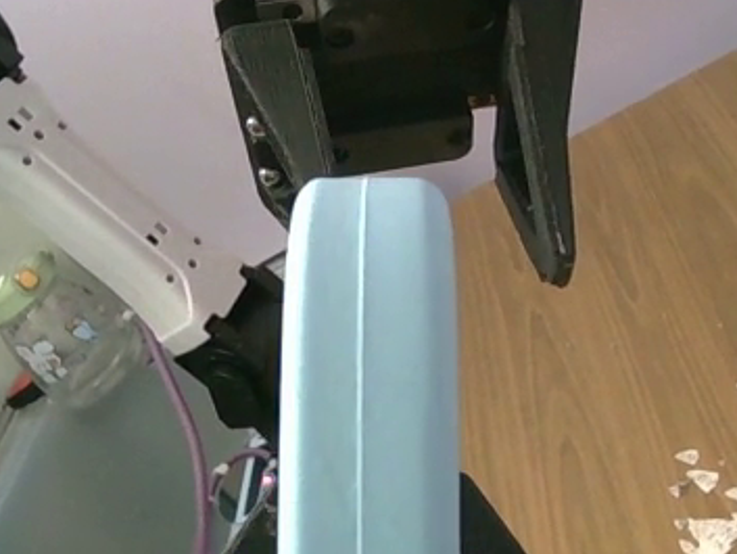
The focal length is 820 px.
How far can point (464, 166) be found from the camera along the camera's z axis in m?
0.819

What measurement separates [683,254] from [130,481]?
51.6cm

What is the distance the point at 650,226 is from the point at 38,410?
0.738m

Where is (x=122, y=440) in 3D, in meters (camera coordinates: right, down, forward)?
(-0.246, 0.162, 0.822)

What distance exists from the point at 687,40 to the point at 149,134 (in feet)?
1.738

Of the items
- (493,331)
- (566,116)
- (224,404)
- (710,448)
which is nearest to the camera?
(566,116)

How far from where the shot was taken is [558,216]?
20.2 cm

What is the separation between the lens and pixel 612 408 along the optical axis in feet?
1.619

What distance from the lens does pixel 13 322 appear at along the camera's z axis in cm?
84.9

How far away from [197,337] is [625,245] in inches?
12.19

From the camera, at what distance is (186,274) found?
0.516 metres

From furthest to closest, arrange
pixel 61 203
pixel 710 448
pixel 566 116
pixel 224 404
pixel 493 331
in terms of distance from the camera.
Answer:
pixel 493 331, pixel 224 404, pixel 61 203, pixel 710 448, pixel 566 116

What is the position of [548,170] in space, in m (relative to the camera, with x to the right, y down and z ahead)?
(0.045, -0.027, 0.204)

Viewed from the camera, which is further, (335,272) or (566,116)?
(566,116)

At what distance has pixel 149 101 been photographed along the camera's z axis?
0.806m

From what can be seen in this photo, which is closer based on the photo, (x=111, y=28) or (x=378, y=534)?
(x=378, y=534)

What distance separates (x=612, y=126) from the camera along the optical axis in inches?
28.18

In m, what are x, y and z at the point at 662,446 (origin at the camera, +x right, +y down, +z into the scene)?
(0.162, 0.093, 0.454)

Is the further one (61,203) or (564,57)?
(61,203)

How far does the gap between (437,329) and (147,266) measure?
45.4 centimetres

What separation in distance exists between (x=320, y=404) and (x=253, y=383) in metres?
0.474

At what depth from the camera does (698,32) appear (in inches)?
29.03

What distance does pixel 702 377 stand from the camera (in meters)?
0.470
